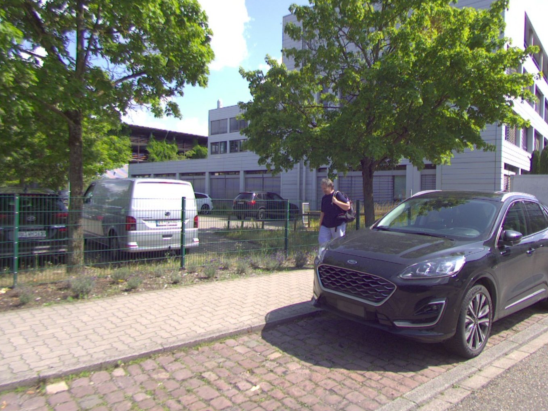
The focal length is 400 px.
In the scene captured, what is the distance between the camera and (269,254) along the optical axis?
29.5 feet

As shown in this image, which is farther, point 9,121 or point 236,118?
point 236,118

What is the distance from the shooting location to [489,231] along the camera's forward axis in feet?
14.4

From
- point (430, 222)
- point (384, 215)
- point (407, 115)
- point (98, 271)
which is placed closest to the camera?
point (384, 215)

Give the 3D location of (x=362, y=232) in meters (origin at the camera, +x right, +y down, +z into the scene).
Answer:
(1.09, 0.31, 4.92)

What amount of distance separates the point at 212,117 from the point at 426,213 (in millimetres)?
64974

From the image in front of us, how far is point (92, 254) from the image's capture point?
10.7 metres

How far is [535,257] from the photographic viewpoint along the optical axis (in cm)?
475

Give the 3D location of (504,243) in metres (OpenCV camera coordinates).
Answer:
(2.54, 0.41, 4.33)

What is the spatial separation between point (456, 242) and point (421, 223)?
2033 millimetres

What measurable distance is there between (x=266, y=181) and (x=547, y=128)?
78.0 ft

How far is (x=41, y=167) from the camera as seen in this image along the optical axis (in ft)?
77.1

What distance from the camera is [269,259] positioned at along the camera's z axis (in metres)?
8.90

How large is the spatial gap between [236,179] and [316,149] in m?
23.0

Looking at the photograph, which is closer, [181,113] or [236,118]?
[181,113]

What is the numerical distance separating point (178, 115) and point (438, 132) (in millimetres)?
6971

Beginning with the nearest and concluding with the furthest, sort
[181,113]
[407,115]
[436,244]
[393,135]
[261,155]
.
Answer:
[436,244] → [181,113] → [407,115] → [393,135] → [261,155]

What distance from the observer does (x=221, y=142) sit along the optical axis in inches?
2644

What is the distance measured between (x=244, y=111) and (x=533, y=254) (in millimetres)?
11081

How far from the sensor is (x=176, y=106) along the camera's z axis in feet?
31.9

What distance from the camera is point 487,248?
4069 millimetres

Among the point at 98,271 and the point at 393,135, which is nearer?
the point at 98,271

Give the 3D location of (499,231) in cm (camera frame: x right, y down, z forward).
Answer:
(250, 28, 436)
